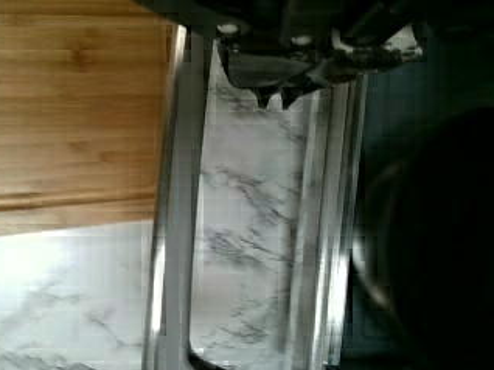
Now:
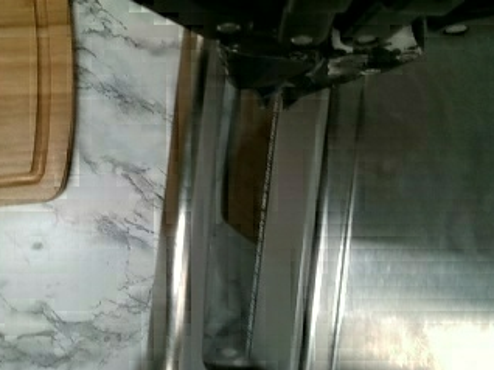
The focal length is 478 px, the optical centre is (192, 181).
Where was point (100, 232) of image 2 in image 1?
[213, 251]
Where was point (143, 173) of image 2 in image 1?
[259, 185]
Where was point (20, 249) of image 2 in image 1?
[130, 271]
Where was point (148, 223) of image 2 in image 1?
[263, 241]
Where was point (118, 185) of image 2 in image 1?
[233, 200]
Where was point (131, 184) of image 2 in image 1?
[246, 197]
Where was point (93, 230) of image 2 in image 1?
[207, 249]
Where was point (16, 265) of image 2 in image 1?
[124, 290]
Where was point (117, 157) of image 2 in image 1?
[232, 168]
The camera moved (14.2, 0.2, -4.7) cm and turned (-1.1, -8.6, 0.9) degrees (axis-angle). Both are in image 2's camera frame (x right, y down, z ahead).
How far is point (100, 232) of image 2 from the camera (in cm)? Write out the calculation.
In image 1: (213, 251)
Lens distortion: small
Without the rotation = (213, 251) rotated by (1.1, 8.6, -0.9) degrees = (287, 242)
Shift in x = 287 − 100 = 187 px
Pixels from centre = 287 − 192 = 95 px
Depth = (focal length × move right − pixels from centre × move ahead) / shift = (478 × 14.2 − 95 × (-4.7)) / 187 = (6787.6 − (-446.5)) / 187 = 7234.1 / 187 = 38.7 cm
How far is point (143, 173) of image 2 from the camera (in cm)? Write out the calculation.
In image 1: (259, 185)
Lens distortion: small
Without the rotation = (259, 185) rotated by (1.1, 8.6, -0.9) degrees = (334, 174)
Shift in x = 334 − 143 = 191 px
Pixels from centre = 334 − 192 = 142 px
Depth = (focal length × move right − pixels from centre × move ahead) / shift = (478 × 14.2 − 142 × (-4.7)) / 191 = (6787.6 − (-667.4)) / 191 = 7455 / 191 = 39.0 cm
